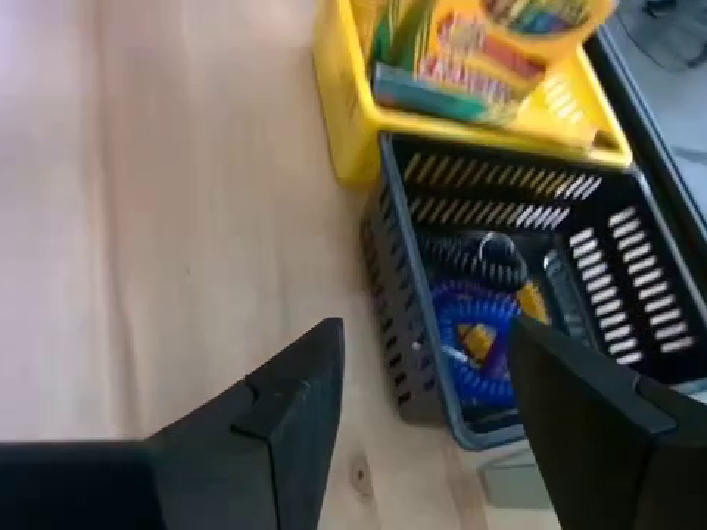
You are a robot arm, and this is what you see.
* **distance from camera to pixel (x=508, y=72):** 20.0 cm
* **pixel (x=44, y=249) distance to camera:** 16.0 cm
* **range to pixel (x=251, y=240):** 19.1 cm
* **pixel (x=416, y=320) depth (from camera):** 15.8 cm
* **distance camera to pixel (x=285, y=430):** 6.4 cm
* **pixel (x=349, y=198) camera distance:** 22.0 cm
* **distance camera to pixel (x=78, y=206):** 17.0 cm
